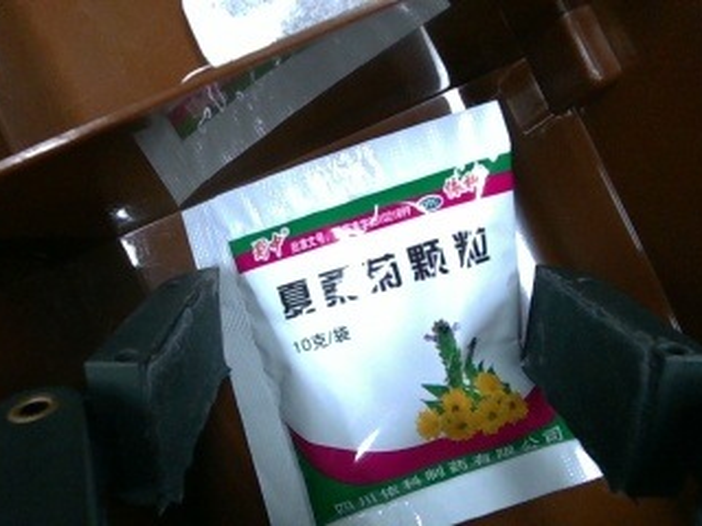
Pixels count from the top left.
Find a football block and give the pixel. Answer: I don't see the football block anywhere in the frame.
Say the depth of the spot at pixel column 516, row 99. Answer: 0.112 m
Let me know the depth of the spot at pixel column 25, row 132. Answer: 0.104 m
